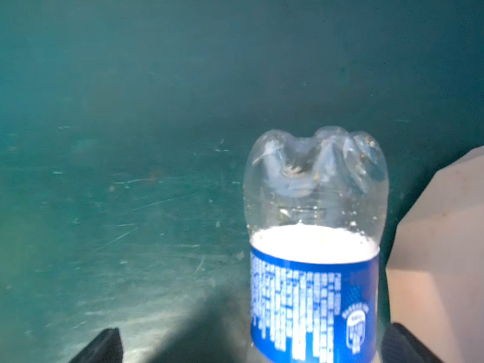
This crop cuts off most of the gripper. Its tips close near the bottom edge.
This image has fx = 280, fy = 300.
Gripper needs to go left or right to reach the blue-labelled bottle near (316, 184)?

right

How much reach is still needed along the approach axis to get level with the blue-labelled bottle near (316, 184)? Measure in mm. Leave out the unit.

30

